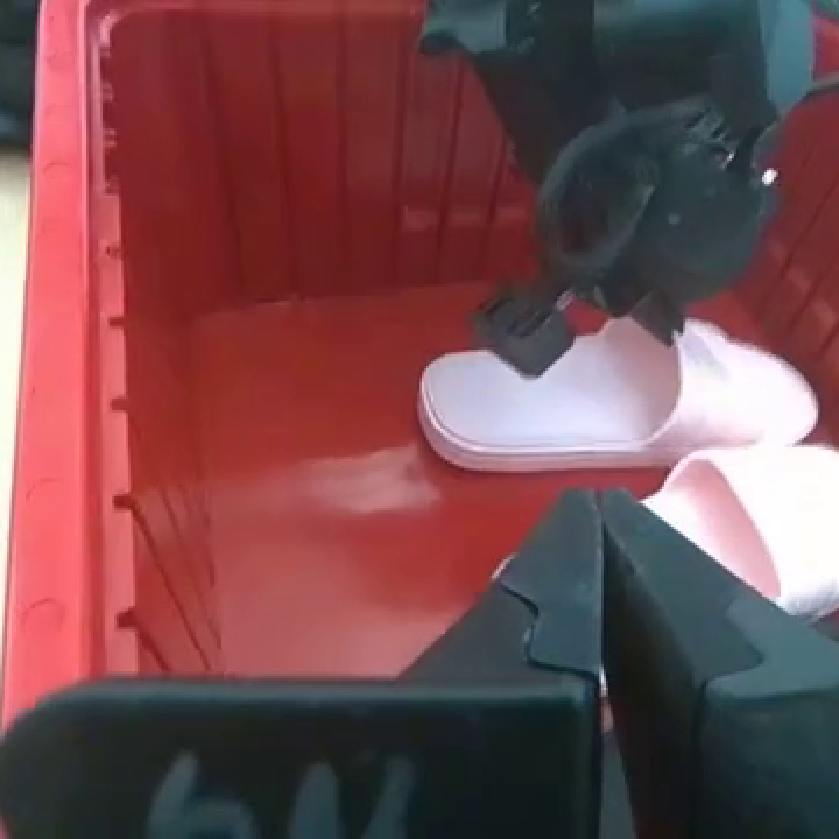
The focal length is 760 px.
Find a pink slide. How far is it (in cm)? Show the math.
Position in the image: (637, 404)
Endpoints: (419, 401), (808, 387)
Apparent size = √((808 − 419)² + (401 − 387)²) = 389 px
Real size ≈ 25.7 cm
Depth = focal length × real size / apparent size = 760 × 25.7 / 389 = 50.2 cm
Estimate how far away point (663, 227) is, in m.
0.345
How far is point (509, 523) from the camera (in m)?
0.439
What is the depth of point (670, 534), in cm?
8.9
